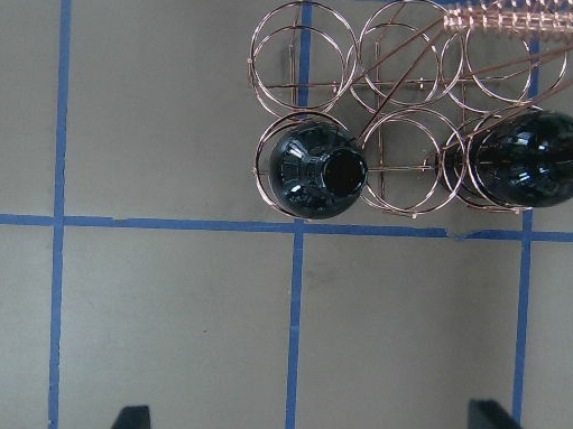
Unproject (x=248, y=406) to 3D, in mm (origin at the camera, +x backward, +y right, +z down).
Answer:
(-533, -40, 199)

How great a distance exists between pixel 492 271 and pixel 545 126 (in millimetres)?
212

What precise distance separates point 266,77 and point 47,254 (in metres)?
0.286

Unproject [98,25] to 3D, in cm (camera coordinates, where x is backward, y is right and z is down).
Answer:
(-51.6, -18.9, -19.0)

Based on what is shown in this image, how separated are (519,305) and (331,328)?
19.9 cm

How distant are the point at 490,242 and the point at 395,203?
10.8 cm

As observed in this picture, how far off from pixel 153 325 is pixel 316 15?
0.358m

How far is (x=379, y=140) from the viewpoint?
0.531m

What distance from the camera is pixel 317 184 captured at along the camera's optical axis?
0.289 metres

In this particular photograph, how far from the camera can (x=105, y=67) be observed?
0.518 metres

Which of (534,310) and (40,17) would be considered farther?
(534,310)

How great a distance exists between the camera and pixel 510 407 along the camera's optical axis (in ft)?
1.799

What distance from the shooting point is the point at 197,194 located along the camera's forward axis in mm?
526

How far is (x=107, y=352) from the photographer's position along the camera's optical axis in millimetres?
525

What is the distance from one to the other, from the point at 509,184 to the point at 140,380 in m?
0.395

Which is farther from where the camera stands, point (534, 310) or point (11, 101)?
point (534, 310)

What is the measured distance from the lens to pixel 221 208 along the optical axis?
1.732ft

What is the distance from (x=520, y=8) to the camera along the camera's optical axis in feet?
0.698

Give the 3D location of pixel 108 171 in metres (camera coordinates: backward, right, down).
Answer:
(-0.521, -0.181, -0.043)

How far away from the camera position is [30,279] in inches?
20.43
